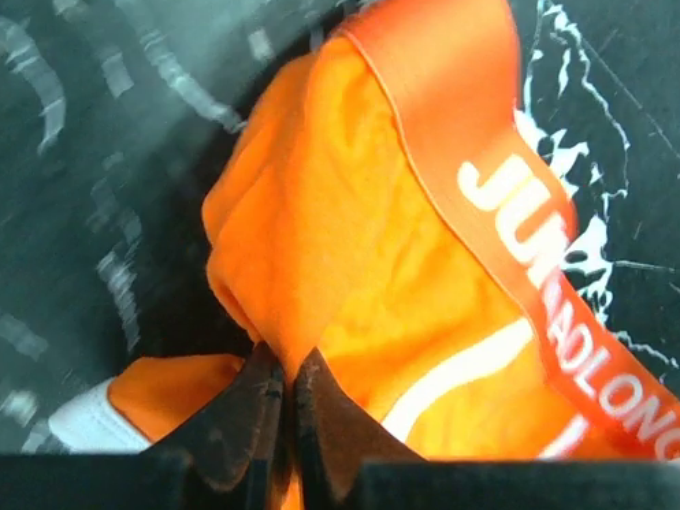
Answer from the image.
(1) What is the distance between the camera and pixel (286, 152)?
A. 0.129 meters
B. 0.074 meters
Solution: A.
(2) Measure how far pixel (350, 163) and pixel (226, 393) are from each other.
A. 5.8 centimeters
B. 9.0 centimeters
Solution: A.
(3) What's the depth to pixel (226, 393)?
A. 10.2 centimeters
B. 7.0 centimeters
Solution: A.
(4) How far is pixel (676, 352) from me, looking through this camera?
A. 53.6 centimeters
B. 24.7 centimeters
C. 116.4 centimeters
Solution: B.
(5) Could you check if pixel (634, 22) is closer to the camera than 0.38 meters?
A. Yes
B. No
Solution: A.
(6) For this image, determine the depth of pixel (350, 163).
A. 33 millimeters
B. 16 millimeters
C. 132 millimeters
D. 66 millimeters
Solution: C.
